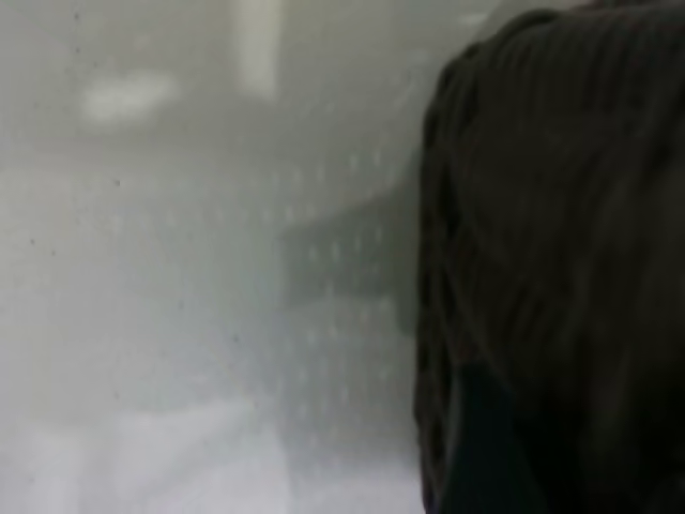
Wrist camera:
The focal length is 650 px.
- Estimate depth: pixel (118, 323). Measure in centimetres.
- About 14.4 centimetres.
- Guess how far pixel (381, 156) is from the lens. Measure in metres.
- About 0.154 metres.
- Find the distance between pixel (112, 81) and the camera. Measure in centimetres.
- About 12.6 centimetres.
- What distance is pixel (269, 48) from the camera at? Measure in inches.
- About 5.3 inches.
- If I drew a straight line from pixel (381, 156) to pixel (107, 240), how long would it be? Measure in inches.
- About 2.5 inches.
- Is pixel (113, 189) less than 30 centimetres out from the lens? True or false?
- True.
